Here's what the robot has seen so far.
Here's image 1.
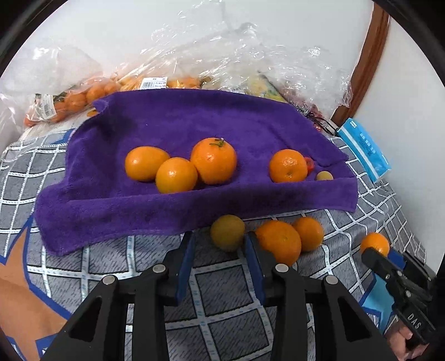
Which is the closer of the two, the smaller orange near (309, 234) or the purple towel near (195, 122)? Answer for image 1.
The smaller orange.

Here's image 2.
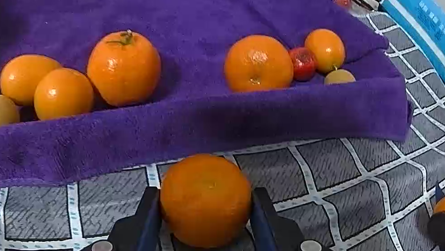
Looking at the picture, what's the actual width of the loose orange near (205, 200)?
1.5 inches.

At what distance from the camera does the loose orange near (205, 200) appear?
4.1 inches.

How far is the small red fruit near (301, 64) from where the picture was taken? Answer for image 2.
7.4 inches.

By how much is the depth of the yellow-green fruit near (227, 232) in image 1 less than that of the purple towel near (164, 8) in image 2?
4.9 inches.

